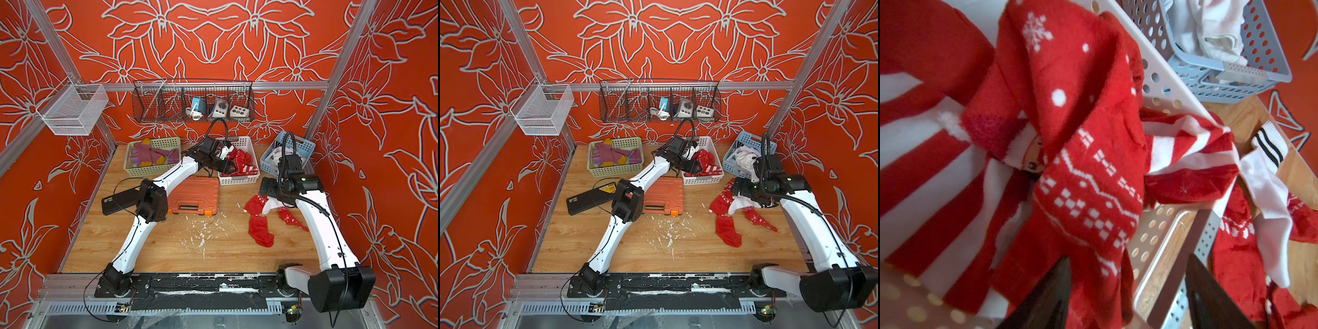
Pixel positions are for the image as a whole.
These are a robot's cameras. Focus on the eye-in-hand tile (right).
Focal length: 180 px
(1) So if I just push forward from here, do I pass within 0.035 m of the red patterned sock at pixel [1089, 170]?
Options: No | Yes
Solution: No
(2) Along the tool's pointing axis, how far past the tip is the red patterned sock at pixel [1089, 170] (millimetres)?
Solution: 12 mm
